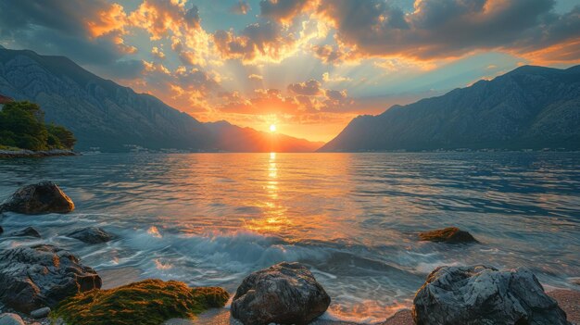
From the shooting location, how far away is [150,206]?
2295 cm

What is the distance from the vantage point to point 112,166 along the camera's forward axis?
3054 inches

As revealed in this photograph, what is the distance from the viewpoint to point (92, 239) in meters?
13.9

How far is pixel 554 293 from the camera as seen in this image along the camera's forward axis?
873 cm

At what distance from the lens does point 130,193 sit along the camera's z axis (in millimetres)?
29047

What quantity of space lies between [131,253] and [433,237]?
14556 mm

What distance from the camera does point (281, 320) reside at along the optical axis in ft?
21.6

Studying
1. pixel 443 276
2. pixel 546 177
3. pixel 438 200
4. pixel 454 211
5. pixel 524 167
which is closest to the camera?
pixel 443 276

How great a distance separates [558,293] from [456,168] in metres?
72.2

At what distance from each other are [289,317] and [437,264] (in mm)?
7729

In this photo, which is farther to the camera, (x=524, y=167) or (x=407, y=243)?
(x=524, y=167)

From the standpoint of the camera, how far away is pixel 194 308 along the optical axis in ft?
24.3

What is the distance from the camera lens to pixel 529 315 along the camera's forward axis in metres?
5.61

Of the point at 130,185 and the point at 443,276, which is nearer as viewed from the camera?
the point at 443,276

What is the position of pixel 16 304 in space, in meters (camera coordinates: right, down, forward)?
(-6.62, 3.43, 6.81)

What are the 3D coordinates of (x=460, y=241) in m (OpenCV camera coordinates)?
(8.58, 3.97, 14.21)

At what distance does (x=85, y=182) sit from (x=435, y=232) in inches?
1632

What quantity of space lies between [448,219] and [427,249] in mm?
7717

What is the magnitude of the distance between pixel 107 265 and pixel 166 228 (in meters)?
5.24

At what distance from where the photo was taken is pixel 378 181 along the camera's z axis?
141 feet

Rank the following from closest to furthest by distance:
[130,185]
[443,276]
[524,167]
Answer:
[443,276] < [130,185] < [524,167]

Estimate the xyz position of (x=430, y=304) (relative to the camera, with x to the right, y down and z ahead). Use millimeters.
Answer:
(3101, 3132, 6223)

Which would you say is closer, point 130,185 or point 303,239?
point 303,239
